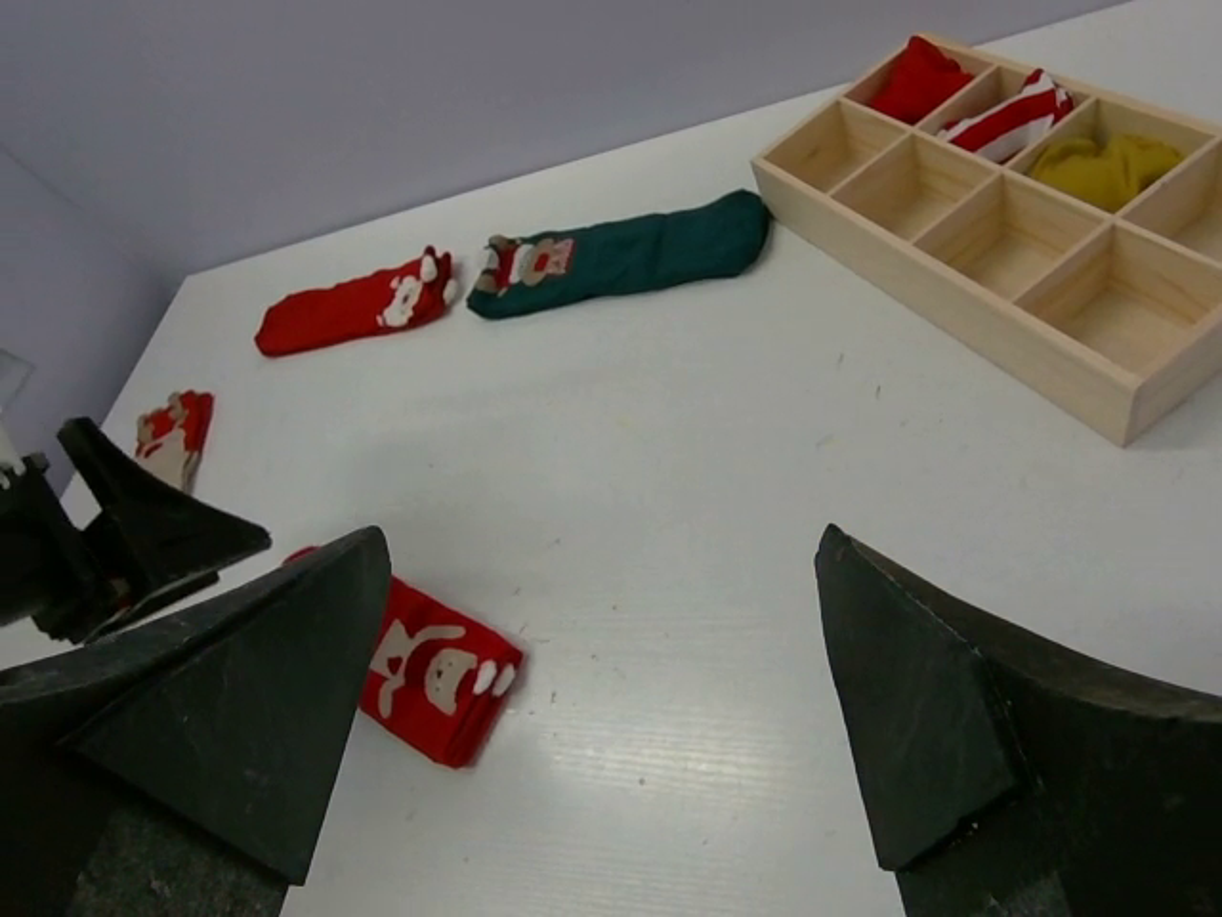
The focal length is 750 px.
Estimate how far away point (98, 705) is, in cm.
7.0
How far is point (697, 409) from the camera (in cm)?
51.4
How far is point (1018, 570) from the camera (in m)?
0.379
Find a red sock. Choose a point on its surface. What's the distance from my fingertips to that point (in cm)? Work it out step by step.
Where the fingertips would meet: pixel (599, 547), depth ≈ 14.9 cm
Red sock: pixel (927, 77), depth ≈ 52.8 cm
Forward = object depth - fingertip depth = 52.8 - 14.9 = 37.9 cm
Right of the fingertips ≈ 21.9 cm
Down from the fingertips ≈ -28.7 cm
Straight-line distance = √(forward² + right² + down²) = √(37.9² + 21.9² + (-28.7)²) = 52.3 cm
